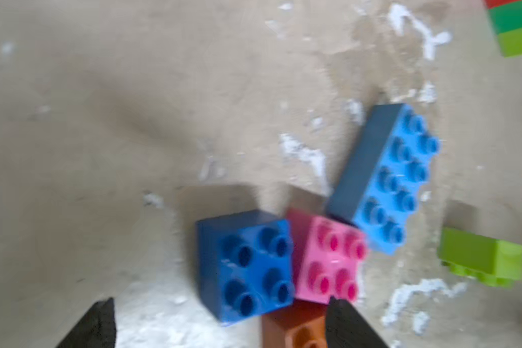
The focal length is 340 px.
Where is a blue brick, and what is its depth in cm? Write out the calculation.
Pixel: (242, 267)
Opposite edges: (196, 275), (291, 258)
Span in the image = √((291 − 196)² + (275 − 258)²) = 97 px
Physical span ≈ 3.7 cm
Distance = focal length × physical span ÷ span in the image = 340 × 3.7 ÷ 97 = 13.0 cm
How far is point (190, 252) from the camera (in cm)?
13.5
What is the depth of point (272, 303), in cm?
12.8
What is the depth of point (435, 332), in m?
0.210
